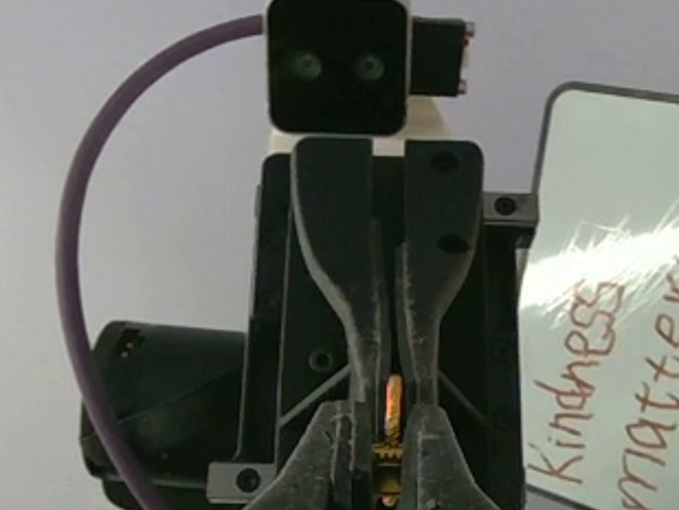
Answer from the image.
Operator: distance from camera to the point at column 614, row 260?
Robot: Estimated at 64.6 centimeters.
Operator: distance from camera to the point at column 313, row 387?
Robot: Estimated at 23.3 centimeters.
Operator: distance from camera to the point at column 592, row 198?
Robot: Estimated at 65.5 centimeters.
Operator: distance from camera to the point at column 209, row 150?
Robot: Estimated at 83.0 centimeters.
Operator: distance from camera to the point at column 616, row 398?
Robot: Estimated at 65.1 centimeters.
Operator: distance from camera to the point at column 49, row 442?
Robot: Estimated at 80.5 centimeters.
